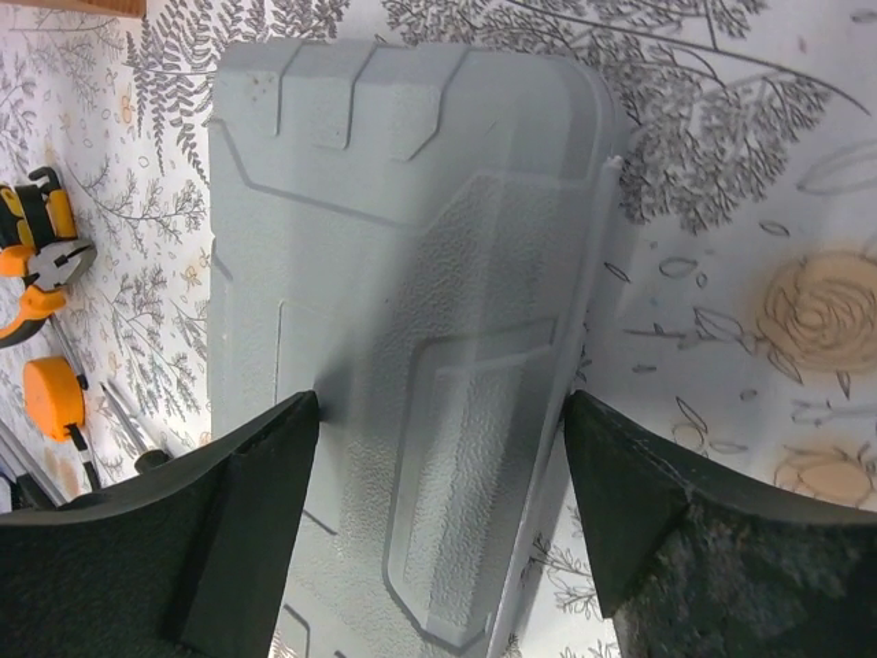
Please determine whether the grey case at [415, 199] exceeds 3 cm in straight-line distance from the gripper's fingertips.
Yes

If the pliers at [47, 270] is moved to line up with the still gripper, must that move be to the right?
Yes

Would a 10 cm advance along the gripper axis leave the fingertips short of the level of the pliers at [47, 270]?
Yes

